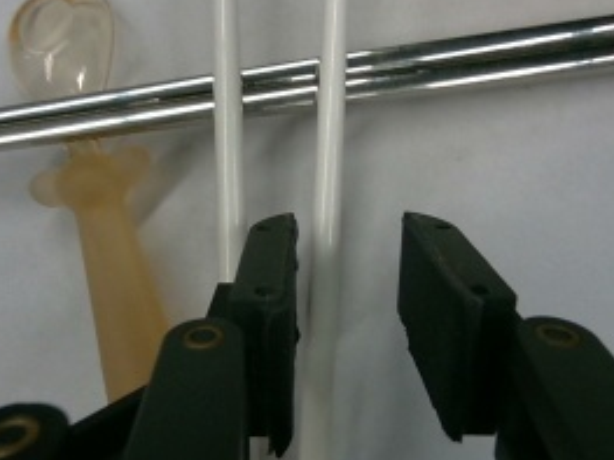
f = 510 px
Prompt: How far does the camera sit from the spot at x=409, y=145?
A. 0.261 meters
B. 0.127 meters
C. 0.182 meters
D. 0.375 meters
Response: B

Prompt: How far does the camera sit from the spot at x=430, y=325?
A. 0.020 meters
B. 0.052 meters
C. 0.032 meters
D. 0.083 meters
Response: D

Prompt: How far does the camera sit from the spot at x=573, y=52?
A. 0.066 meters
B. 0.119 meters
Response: B

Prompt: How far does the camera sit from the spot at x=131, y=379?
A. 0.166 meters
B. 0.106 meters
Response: B

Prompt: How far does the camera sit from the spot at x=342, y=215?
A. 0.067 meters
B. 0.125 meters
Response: B

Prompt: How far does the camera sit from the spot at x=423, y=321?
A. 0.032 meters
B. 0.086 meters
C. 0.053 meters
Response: B

